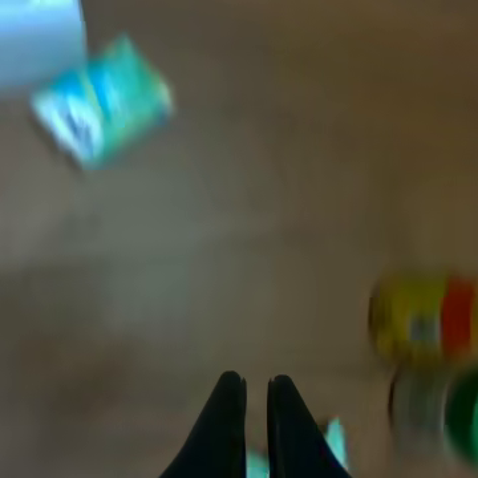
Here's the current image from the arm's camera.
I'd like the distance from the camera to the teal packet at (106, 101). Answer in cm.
~27.3 cm
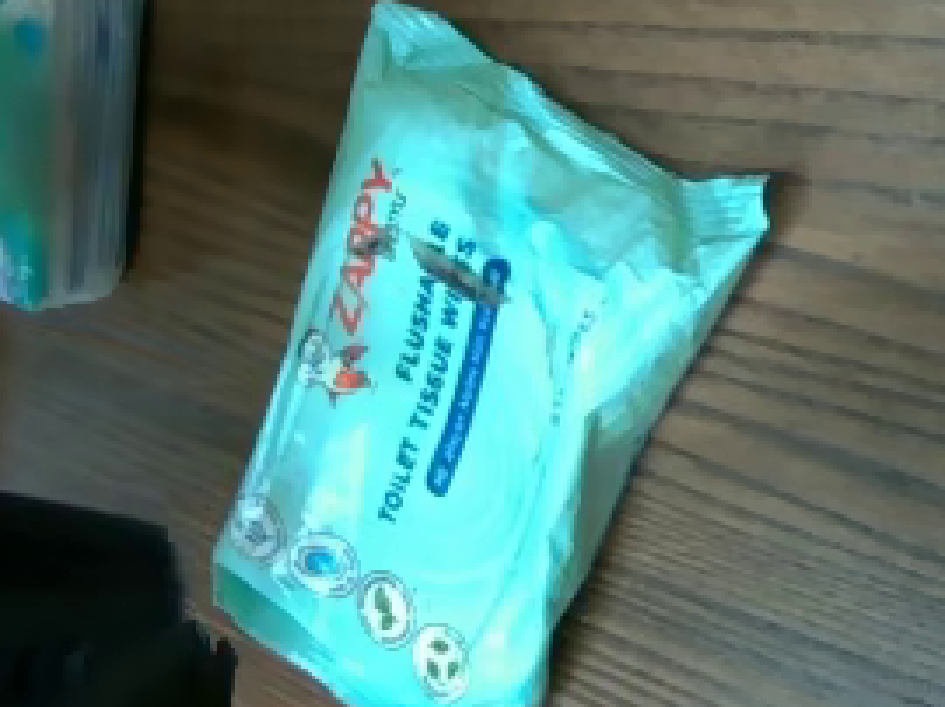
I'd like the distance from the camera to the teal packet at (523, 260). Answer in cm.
~18.0 cm
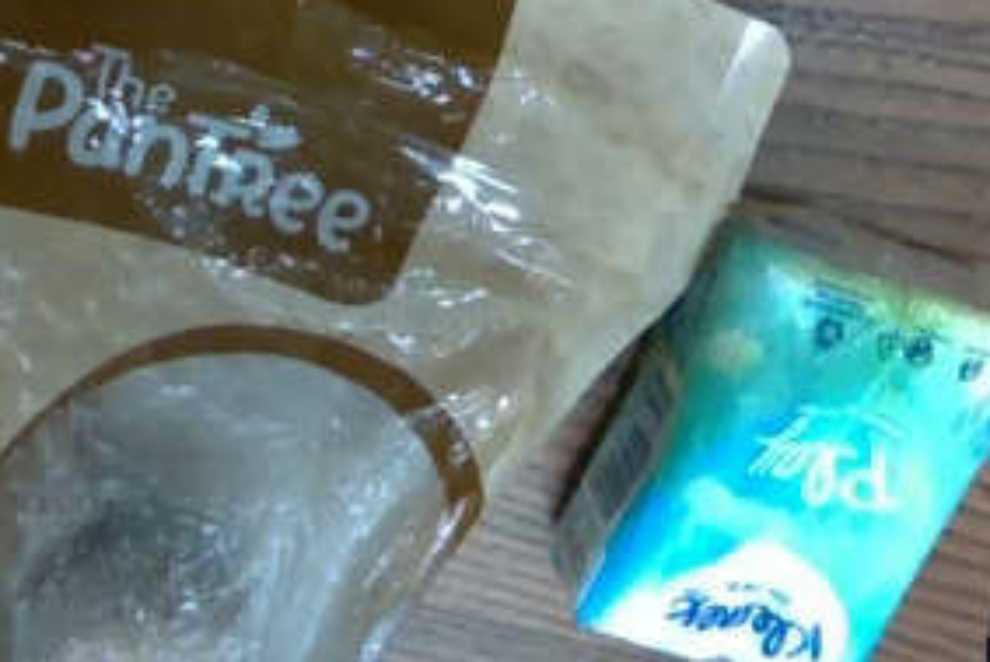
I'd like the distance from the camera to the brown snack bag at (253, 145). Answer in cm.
~16.6 cm
